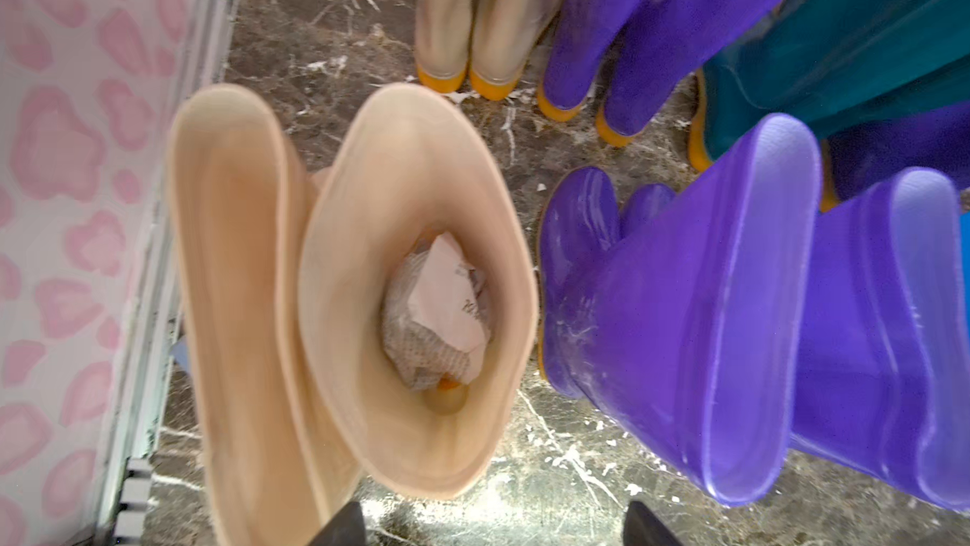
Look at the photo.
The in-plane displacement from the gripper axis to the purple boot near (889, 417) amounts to 0.209 meters to the right and 0.043 meters down.
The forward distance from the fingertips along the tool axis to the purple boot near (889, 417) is 0.084 meters.
